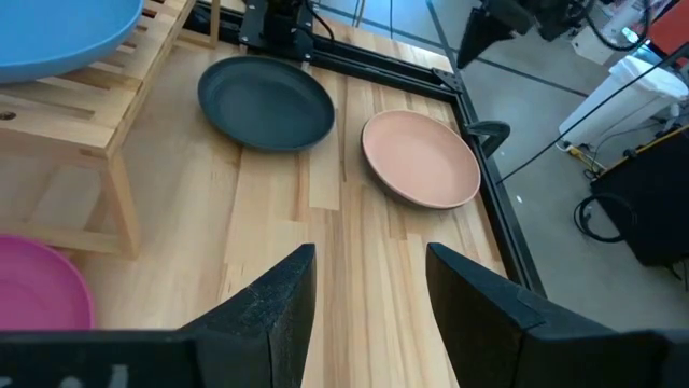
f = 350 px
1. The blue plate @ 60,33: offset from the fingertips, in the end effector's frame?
left: 21.0 centimeters, up: 7.7 centimeters and forward: 17.3 centimeters
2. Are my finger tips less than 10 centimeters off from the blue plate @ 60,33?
no
